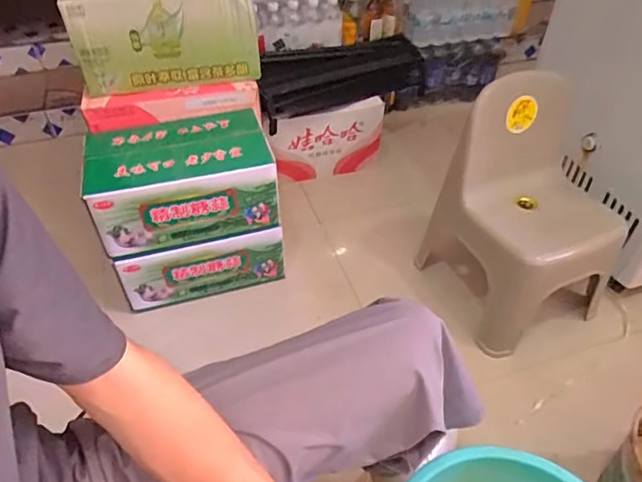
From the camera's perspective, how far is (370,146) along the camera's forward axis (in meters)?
1.435

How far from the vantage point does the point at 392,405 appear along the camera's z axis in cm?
47.9

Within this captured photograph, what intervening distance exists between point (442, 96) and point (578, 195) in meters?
0.800

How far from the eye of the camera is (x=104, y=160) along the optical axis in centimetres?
98.1

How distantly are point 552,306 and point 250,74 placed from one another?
89.6 cm

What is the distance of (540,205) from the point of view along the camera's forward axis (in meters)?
1.146

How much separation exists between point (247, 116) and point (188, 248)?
0.329 metres

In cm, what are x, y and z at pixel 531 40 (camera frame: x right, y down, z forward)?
(84.4, -80.3, 197.0)

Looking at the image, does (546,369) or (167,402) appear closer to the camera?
(167,402)

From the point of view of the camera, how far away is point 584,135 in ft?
3.848

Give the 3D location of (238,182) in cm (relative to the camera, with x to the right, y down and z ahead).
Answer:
(-16.9, -11.9, 100.0)

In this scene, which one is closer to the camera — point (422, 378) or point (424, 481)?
point (422, 378)

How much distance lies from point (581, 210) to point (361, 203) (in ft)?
1.930

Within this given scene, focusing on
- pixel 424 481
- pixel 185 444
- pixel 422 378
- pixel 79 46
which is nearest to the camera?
pixel 185 444

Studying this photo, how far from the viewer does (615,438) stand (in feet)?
3.080

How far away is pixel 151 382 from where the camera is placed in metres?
0.387

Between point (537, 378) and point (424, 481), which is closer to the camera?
point (424, 481)

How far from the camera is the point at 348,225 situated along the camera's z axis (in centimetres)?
145.3

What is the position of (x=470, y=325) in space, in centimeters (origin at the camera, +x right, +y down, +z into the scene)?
(34.8, 19.7, 114.4)

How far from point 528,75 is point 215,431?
38.50 inches

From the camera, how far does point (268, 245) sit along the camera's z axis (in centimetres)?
115.9

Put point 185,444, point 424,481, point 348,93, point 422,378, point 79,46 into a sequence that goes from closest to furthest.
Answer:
point 185,444 → point 422,378 → point 424,481 → point 79,46 → point 348,93

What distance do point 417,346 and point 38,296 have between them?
339 mm
